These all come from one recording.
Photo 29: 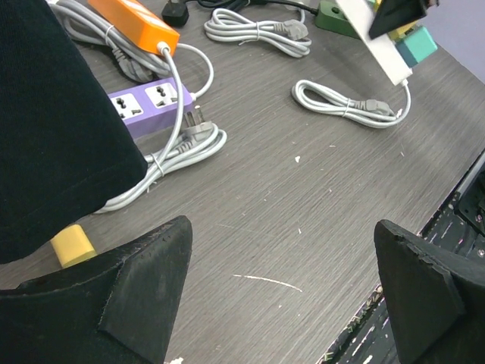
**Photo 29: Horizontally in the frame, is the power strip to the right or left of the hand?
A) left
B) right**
A

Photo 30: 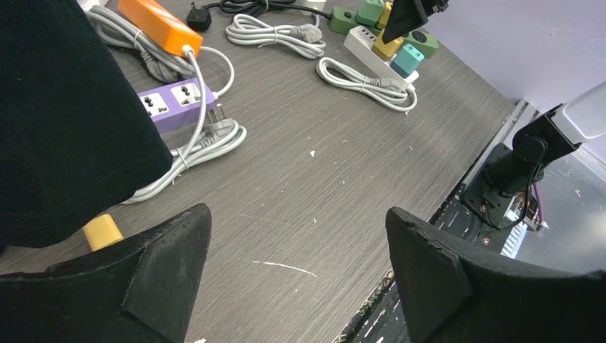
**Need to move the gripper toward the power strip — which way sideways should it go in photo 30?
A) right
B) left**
B

